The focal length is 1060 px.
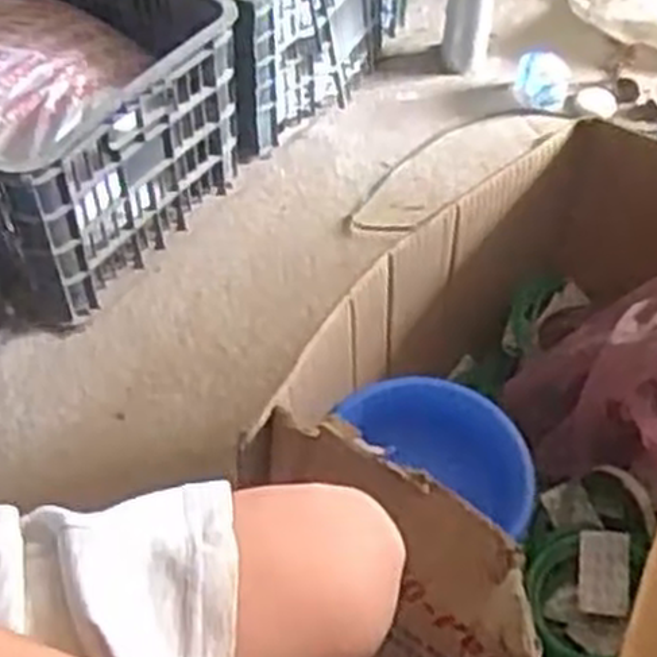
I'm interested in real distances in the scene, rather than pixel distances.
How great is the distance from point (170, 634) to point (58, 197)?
71.8 centimetres

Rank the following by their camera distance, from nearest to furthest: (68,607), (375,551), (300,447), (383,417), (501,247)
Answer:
(68,607)
(375,551)
(300,447)
(383,417)
(501,247)

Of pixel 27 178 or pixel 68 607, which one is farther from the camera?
pixel 27 178

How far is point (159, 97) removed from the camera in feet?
3.765

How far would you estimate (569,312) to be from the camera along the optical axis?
105.8cm

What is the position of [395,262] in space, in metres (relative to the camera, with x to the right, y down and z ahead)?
(0.055, -0.055, 0.878)

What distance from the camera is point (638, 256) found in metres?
0.961

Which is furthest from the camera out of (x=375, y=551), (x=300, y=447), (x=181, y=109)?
(x=181, y=109)

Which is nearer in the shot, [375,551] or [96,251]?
[375,551]

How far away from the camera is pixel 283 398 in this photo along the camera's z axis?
801 millimetres

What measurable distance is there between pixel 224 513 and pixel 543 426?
21.21 inches

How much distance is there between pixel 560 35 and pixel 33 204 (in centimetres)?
86.8

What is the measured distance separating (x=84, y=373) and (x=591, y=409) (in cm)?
57.5

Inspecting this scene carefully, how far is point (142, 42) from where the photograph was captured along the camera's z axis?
1.313m

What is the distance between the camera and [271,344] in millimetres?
1244

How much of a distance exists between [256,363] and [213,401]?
0.074 meters

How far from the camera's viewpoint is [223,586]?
1.614 feet

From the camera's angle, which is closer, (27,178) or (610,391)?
(610,391)

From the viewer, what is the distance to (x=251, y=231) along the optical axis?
1.359 m

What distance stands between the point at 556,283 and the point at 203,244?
468 millimetres

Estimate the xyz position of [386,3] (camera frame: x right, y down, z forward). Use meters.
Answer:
(0.082, -0.460, 1.485)

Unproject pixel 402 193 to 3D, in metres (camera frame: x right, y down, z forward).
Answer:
(0.096, -0.176, 1.384)

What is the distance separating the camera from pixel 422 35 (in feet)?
5.121
